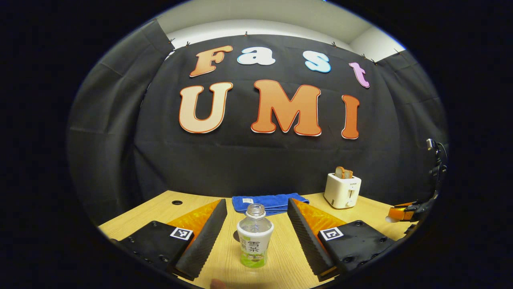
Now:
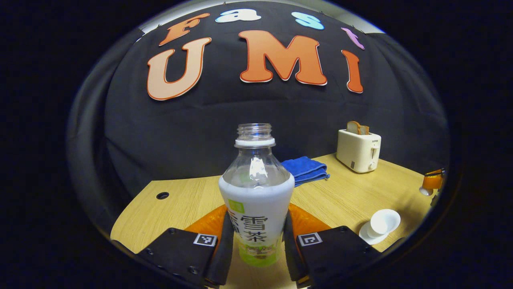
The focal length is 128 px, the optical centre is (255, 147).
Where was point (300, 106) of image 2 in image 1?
[294, 153]
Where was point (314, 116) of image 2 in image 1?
[305, 160]
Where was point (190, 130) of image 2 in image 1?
[209, 161]
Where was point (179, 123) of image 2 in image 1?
[201, 153]
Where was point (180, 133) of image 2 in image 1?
[201, 162]
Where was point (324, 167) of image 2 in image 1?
[306, 202]
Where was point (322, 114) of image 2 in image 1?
[311, 159]
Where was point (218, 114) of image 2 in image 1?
[233, 153]
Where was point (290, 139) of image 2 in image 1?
[284, 177]
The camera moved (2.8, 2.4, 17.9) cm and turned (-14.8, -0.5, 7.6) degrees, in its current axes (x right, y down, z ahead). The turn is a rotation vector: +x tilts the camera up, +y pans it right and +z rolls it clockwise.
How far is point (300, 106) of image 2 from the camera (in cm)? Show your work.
Same point in image 1: (294, 153)
Lens distortion: too large to triangulate
Estimated depth ≈ 49.0 cm
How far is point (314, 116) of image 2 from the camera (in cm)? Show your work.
Same point in image 1: (305, 160)
Lens distortion: too large to triangulate
Estimated depth ≈ 51.4 cm
